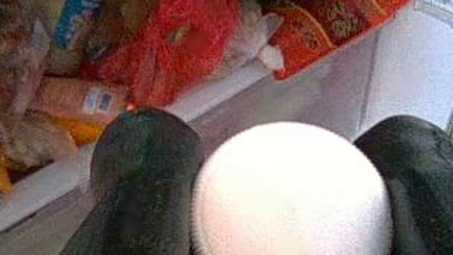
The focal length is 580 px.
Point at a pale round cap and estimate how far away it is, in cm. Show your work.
Pixel: (292, 219)
Endpoints: (194, 228), (391, 228)
Size in pixels = 391 − 194 = 197 px
True size ≈ 2.6 cm
Distance from the camera = focal length × true size ÷ size in pixels = 580 × 2.6 ÷ 197 = 7.7 cm
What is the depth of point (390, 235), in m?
0.077
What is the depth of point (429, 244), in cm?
6.8
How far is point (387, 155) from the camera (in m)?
0.088
